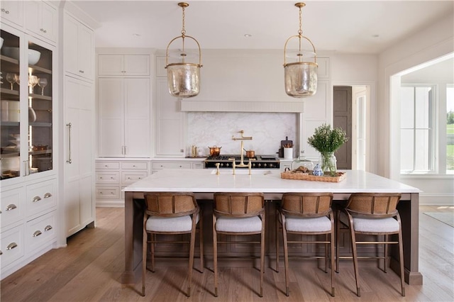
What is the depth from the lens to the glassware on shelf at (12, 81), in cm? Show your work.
Edges: (12, 73), (12, 89)
Actual size parallel to the image plane ≈ 15.8 cm
Size in pixels = 89 - 73 = 16 px
Focal length ≈ 330 px
Distance = focal length * actual size / size in pixels = 330 * 15.8 / 16 = 325.9 cm
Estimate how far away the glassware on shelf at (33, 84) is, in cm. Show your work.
Edges: (33, 75), (31, 93)
Actual size parallel to the image plane ≈ 19.1 cm
Size in pixels = sqrt((33 - 31)^2 + (93 - 75)^2) = 18 px
Distance = focal length * actual size / size in pixels = 330 * 19.1 / 18 = 350.2 cm
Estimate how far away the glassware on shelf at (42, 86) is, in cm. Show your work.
Edges: (42, 77), (42, 95)
Actual size parallel to the image plane ≈ 18.8 cm
Size in pixels = 95 - 77 = 18 px
Distance = focal length * actual size / size in pixels = 330 * 18.8 / 18 = 344.7 cm
